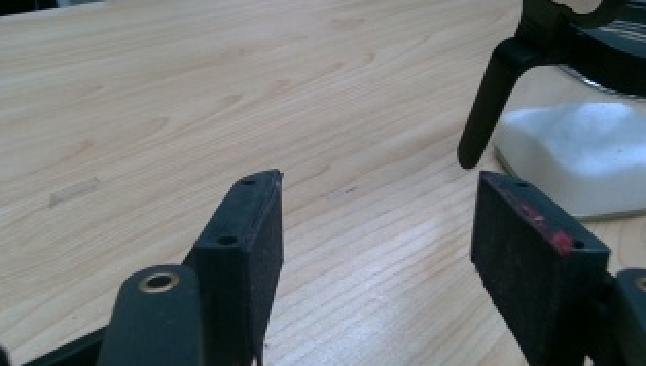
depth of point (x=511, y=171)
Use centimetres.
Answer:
22.5 cm
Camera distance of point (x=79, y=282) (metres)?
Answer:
0.172 m
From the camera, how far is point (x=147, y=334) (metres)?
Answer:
0.057 m
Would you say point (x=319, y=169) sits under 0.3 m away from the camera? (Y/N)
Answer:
Y
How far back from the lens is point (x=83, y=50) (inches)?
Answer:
13.3 in
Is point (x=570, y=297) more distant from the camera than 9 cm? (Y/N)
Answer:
N
